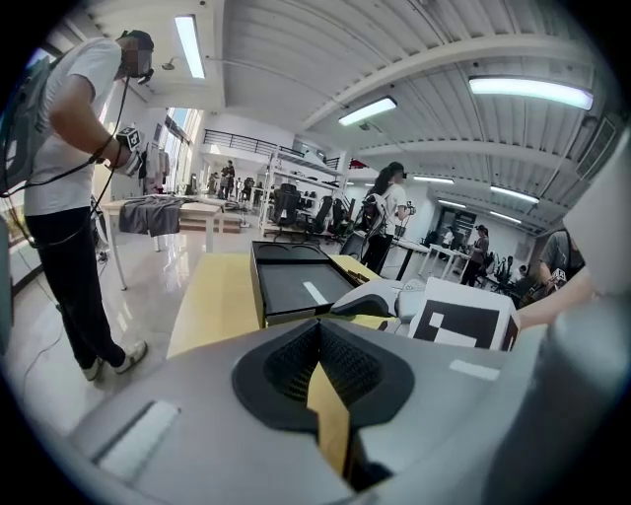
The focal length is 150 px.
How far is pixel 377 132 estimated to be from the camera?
17752mm

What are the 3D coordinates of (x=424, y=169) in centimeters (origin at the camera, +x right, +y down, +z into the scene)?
(2020.3, -1616.4, 2348.4)

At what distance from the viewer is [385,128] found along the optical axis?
1632.7cm

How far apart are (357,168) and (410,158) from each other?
11867mm

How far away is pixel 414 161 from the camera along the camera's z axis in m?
21.957

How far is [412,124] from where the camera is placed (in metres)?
13.685

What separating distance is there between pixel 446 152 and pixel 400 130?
7.860 m

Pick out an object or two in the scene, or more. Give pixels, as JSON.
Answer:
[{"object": "box", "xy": [296, 286]}]

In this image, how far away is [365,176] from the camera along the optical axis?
1160.66 inches

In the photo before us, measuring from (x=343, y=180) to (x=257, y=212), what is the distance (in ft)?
54.456

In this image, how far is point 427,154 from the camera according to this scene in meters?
18.450

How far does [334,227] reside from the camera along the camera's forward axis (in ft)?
78.454

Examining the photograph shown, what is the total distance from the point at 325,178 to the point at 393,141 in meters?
13.473

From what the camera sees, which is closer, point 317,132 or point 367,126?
point 367,126

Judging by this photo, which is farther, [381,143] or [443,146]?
[381,143]

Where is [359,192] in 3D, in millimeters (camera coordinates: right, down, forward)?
(8400, -12928, 30890)

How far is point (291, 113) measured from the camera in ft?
53.648
